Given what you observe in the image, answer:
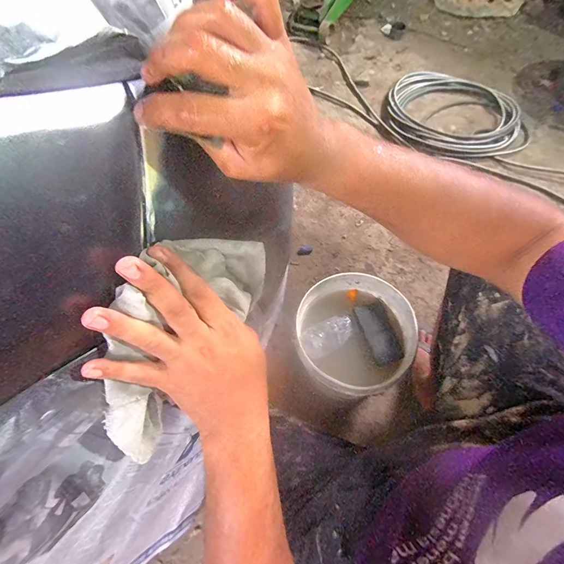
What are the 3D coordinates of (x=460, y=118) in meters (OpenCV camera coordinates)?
(0.744, -0.683, 1.359)

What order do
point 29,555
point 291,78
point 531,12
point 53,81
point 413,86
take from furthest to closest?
point 531,12
point 413,86
point 29,555
point 291,78
point 53,81

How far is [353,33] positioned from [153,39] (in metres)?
1.72

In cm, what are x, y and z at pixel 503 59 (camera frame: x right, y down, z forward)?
(101.6, -102.1, 149.9)

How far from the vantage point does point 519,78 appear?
4.812ft

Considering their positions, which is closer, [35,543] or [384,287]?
[35,543]

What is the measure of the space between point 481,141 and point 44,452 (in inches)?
58.56

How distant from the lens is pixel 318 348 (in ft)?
2.22

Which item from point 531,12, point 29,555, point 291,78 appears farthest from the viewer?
point 531,12

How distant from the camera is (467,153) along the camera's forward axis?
1221mm

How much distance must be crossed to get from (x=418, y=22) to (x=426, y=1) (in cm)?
12.0

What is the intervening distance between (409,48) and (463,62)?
266mm

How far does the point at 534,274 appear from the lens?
11.22 inches

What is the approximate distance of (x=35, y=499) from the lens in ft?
0.89

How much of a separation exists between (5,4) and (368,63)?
5.310 ft

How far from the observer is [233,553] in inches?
10.19

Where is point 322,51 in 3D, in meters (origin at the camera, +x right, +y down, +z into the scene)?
(0.189, -1.086, 1.537)

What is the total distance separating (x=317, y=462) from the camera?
556mm

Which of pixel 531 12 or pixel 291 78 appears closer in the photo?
pixel 291 78

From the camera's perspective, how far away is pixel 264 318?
0.66 m

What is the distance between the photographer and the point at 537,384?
16.57 inches

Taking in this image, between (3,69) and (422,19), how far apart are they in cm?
200.0
